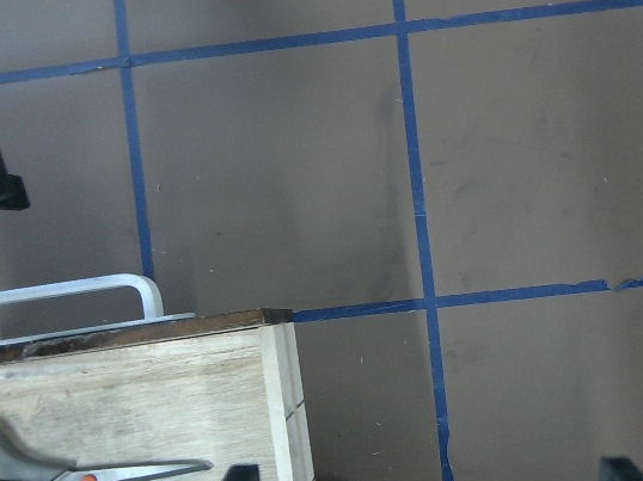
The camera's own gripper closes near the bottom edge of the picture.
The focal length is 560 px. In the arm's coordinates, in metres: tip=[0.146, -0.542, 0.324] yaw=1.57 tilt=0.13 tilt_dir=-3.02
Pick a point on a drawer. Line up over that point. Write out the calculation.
Drawer: at (157, 401)
Going straight down, the gripper lands at: (409, 347)
Error right in the image ≈ -0.173 m
Error up in the image ≈ -0.019 m
Image right, in the arm's axes = (cos(yaw), sin(yaw)) = (cos(1.57), sin(1.57)) = (0.001, 1.000)
Image up, in the arm's axes = (-sin(yaw), cos(yaw)) = (-1.000, 0.001)
Move = error right × image right + error up × image up = -0.173 × (0.001, 1.000) + (-0.019) × (-1.000, 0.001) = (0.019, -0.173) m
Target = tip + move = (0.146, -0.542) + (0.019, -0.173) = (0.165, -0.715) m
Length of the move = √(0.019² + (-0.173)²) = 0.174 m
Lined up to begin with (within 0.02 m)? 0.174 ≥ 0.02, so no
